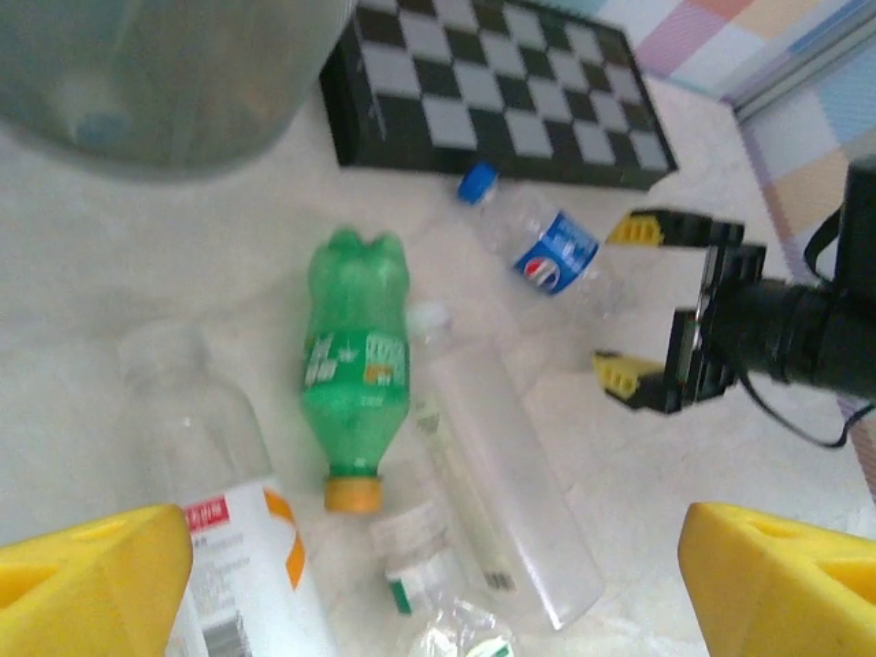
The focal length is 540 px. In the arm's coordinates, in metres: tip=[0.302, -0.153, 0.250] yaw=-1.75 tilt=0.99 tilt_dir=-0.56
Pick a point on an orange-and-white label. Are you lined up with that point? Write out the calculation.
Orange-and-white label: at (251, 602)
Spot straight below the gripper: (239, 560)
Gap right in the picture ≈ 0.007 m
Gap up in the picture ≈ -0.016 m
Picture right, in the arm's axes = (cos(yaw), sin(yaw)) = (cos(-1.75), sin(-1.75)) = (-0.178, -0.984)
Picture up, in the arm's axes = (-sin(yaw), cos(yaw)) = (0.984, -0.178)
Move = gap right * picture right + gap up * picture up = 0.007 * (-0.178, -0.984) + (-0.016) * (0.984, -0.178) = (-0.017, -0.004) m
New position = tip + move = (0.302, -0.153) + (-0.017, -0.004) = (0.285, -0.157) m
Length of the move = sqrt((-0.017)^2 + (-0.004)^2) = 0.017 m
Lined up (within 0.02 m)? 0.017 < 0.02, so yes
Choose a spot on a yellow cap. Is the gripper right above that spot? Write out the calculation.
Yellow cap: at (348, 493)
Spot straight below the gripper: (239, 560)
Gap right in the picture ≈ 0.056 m
Gap up in the picture ≈ 0.034 m
Picture right, in the arm's axes = (cos(yaw), sin(yaw)) = (cos(-1.75), sin(-1.75)) = (-0.178, -0.984)
Picture up, in the arm's axes = (-sin(yaw), cos(yaw)) = (0.984, -0.178)
Move = gap right * picture right + gap up * picture up = 0.056 * (-0.178, -0.984) + 0.034 * (0.984, -0.178) = (0.023, -0.061) m
New position = tip + move = (0.302, -0.153) + (0.023, -0.061) = (0.325, -0.214) m
Length of the move = sqrt(0.023^2 + (-0.061)^2) = 0.065 m
Lined up (within 0.02 m)? 0.065 >= 0.02, so no
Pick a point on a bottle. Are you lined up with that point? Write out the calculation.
Bottle: at (353, 397)
Spot straight below the gripper: (239, 560)
Gap right in the picture ≈ 0.049 m
Gap up in the picture ≈ 0.079 m
Picture right, in the arm's axes = (cos(yaw), sin(yaw)) = (cos(-1.75), sin(-1.75)) = (-0.178, -0.984)
Picture up, in the arm's axes = (-sin(yaw), cos(yaw)) = (0.984, -0.178)
Move = gap right * picture right + gap up * picture up = 0.049 * (-0.178, -0.984) + 0.079 * (0.984, -0.178) = (0.069, -0.062) m
New position = tip + move = (0.302, -0.153) + (0.069, -0.062) = (0.371, -0.215) m
Length of the move = sqrt(0.069^2 + (-0.062)^2) = 0.093 m
Lined up (within 0.02 m)? 0.093 >= 0.02, so no
